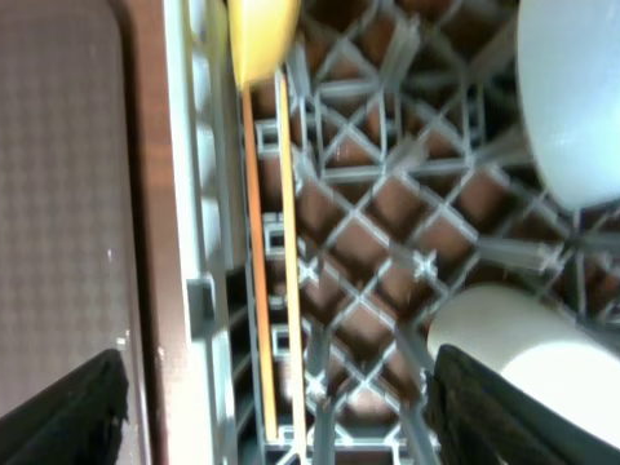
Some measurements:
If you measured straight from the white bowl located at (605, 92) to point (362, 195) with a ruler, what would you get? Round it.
14 cm
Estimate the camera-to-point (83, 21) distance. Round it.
29 cm, roughly.
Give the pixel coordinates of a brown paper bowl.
I can't find the brown paper bowl in this picture.
